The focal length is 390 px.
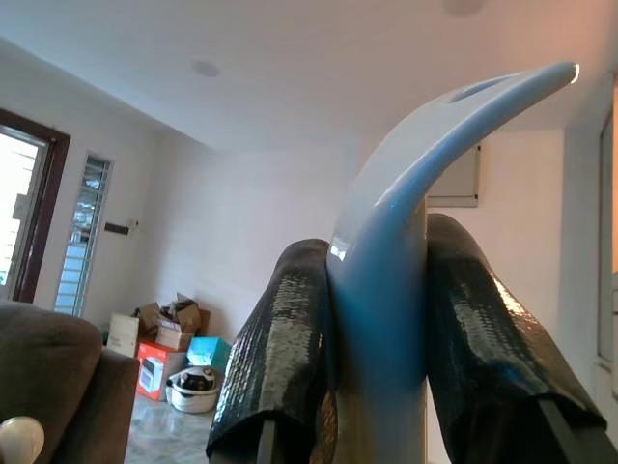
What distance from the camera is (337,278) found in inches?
2.88

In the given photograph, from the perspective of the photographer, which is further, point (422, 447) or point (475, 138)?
point (422, 447)

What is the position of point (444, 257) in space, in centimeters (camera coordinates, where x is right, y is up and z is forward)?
(2.6, -0.6, 7.4)

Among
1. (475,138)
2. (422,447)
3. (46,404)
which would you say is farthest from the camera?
(46,404)

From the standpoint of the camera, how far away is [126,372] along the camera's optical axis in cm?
92.1

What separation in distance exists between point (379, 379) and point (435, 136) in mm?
48

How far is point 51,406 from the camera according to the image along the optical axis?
81.2 cm

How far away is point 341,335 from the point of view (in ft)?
0.25

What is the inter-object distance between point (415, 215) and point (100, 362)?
104.0 cm

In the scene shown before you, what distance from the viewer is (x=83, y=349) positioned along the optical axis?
2.823 ft

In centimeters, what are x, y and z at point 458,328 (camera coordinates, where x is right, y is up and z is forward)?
(2.4, -1.6, 6.1)

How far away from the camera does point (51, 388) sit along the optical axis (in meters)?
0.81

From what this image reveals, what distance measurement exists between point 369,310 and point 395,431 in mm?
30

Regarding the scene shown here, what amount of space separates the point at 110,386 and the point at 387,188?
3.373 ft

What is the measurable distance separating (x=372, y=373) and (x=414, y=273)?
0.075 ft

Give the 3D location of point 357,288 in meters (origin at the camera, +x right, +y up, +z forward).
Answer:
(0.009, -0.012, 0.071)

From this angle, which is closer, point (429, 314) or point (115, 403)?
point (429, 314)

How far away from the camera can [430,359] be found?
0.07 meters

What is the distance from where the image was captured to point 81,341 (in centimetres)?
86.1

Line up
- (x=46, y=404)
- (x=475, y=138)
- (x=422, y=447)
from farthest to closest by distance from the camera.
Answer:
1. (x=46, y=404)
2. (x=422, y=447)
3. (x=475, y=138)

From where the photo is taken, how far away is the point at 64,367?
0.83 m

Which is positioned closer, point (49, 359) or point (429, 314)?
point (429, 314)

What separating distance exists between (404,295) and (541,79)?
4.2cm
